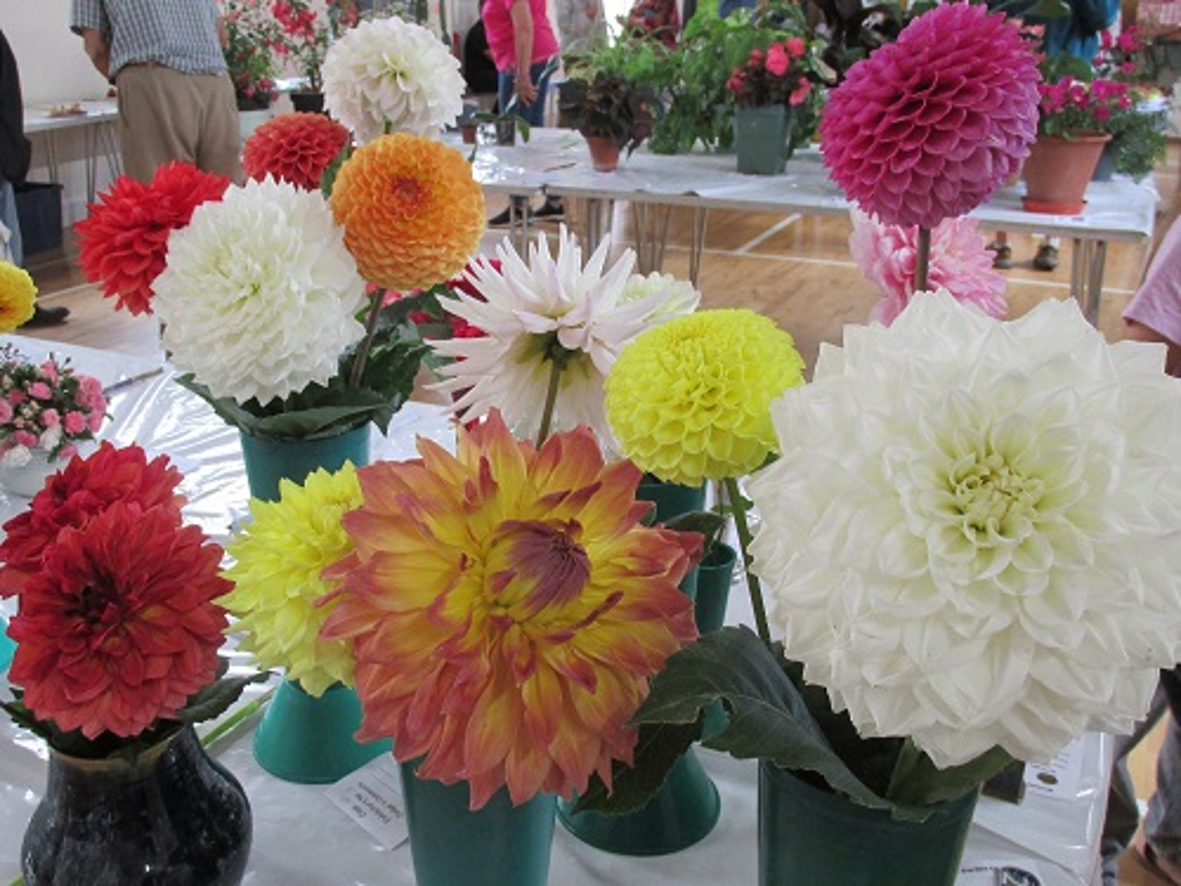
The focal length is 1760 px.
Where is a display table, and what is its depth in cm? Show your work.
Pixel: (787, 197)
Endpoints: (475, 168), (1151, 235)
Span in the image = sqrt((1151 - 475)**2 + (235 - 168)**2) = 679 px
Actual span ~ 155.9 cm
Depth = focal length * actual span / span in the image = 1760 * 155.9 / 679 = 404.1 cm
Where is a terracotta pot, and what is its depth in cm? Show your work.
Pixel: (1061, 171)
Endpoints: (1033, 211), (1090, 133)
Span in the image = sqrt((1090 - 1033)**2 + (211 - 133)**2) = 97 px
Actual span ~ 19.8 cm
Depth = focal length * actual span / span in the image = 1760 * 19.8 / 97 = 359.3 cm
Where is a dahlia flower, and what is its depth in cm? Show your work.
Pixel: (511, 610)
Endpoints: (497, 417), (516, 799)
Span in the image = sqrt((516 - 497)**2 + (799 - 417)**2) = 382 px
Actual span ~ 22.2 cm
Depth = focal length * actual span / span in the image = 1760 * 22.2 / 382 = 102.3 cm
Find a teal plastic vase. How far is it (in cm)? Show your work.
Pixel: (312, 735)
Endpoints: (256, 733), (390, 743)
Span in the image = sqrt((390 - 256)**2 + (743 - 733)**2) = 134 px
Actual span ~ 11.0 cm
Depth = focal length * actual span / span in the image = 1760 * 11.0 / 134 = 144.5 cm
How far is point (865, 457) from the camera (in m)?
0.978
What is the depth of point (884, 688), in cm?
97.8
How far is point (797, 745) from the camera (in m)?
1.048
